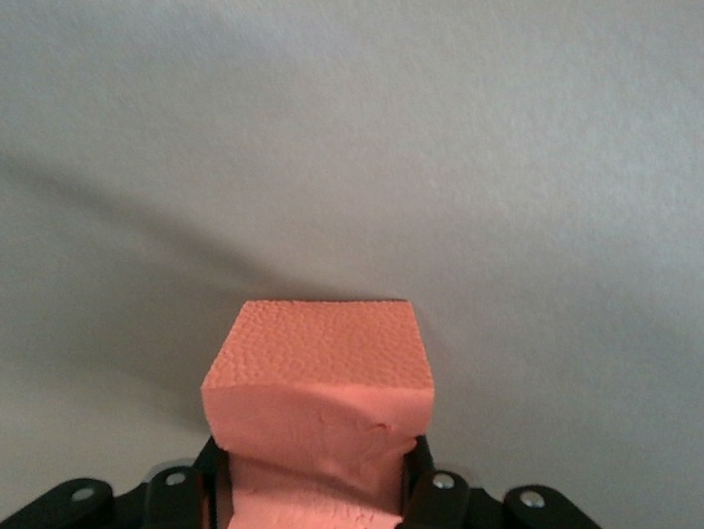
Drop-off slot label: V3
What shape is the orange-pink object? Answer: Rectangular block
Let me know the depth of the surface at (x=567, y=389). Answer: Looks like 181 mm.
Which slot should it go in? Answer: V3
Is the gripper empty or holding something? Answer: Holding something
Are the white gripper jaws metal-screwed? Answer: The jaws are black, with silver screws.
